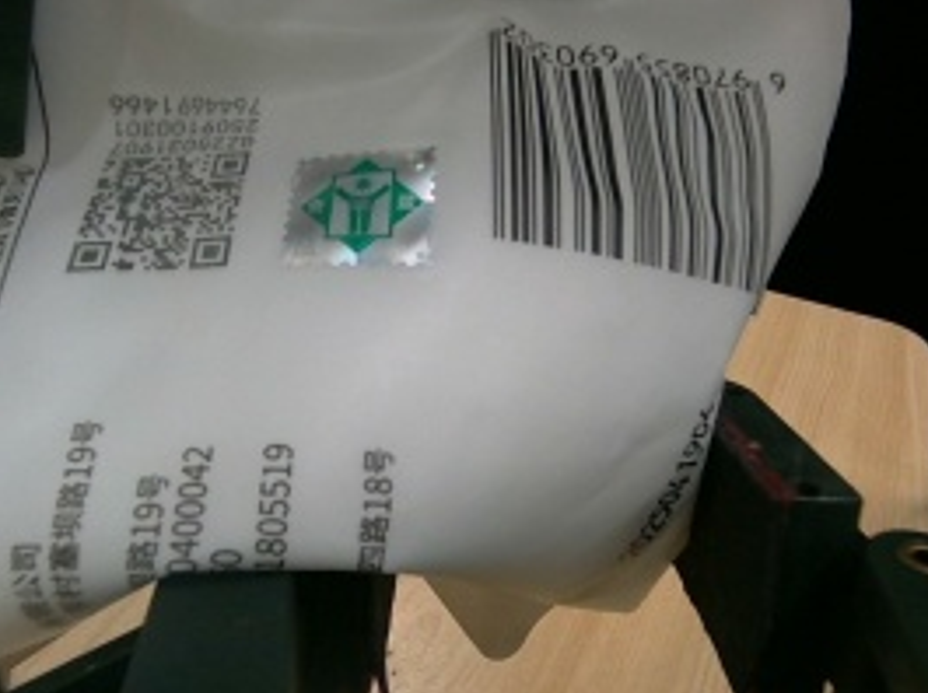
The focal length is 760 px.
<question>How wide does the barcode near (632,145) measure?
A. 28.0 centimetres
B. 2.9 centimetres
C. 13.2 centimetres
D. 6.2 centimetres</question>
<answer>B.</answer>
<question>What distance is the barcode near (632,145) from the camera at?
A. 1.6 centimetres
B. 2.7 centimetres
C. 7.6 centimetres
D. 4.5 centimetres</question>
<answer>C.</answer>
